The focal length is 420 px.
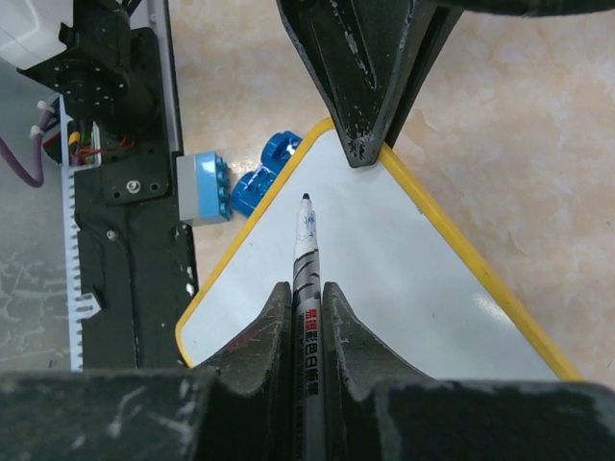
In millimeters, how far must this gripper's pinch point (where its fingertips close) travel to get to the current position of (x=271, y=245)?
109

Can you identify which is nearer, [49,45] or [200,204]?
[49,45]

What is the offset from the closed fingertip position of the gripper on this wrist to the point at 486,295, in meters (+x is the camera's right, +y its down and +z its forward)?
(0.076, 0.006, 0.027)

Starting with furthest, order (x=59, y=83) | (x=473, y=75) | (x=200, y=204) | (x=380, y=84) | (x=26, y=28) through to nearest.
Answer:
(x=473, y=75)
(x=200, y=204)
(x=59, y=83)
(x=26, y=28)
(x=380, y=84)

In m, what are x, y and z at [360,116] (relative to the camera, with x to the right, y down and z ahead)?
(0.023, -0.048, 0.174)

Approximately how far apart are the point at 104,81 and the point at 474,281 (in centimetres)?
31.8

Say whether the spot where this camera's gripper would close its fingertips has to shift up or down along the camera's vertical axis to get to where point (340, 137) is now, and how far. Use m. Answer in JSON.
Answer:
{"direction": "up", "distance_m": 0.063}

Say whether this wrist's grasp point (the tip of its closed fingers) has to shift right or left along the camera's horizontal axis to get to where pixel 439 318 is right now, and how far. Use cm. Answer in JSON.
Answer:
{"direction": "right", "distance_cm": 6.0}

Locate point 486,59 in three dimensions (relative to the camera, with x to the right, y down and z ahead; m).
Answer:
(0.187, -0.179, 0.425)

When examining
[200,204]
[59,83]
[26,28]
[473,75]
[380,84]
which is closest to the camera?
[380,84]

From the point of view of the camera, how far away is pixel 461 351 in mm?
189

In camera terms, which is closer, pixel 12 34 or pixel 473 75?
pixel 12 34

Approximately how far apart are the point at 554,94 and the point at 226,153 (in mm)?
341

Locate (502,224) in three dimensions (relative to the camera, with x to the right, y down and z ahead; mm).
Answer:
(186, -6, 389)

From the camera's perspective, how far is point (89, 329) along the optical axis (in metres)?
0.41

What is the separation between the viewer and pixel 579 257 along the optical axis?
37.5 cm

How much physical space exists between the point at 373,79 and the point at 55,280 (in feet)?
1.30

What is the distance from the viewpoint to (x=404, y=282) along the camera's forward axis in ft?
0.65

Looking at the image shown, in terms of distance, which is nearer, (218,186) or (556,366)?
(556,366)

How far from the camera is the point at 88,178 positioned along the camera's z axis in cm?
44.3

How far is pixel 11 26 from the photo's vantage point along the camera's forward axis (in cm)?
28.2

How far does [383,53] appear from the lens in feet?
0.52

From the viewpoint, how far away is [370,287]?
0.692 ft

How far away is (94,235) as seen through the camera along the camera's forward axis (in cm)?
42.9

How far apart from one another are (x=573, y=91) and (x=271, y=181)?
0.32 metres

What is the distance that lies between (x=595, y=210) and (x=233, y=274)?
341 mm

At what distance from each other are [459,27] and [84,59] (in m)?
0.36
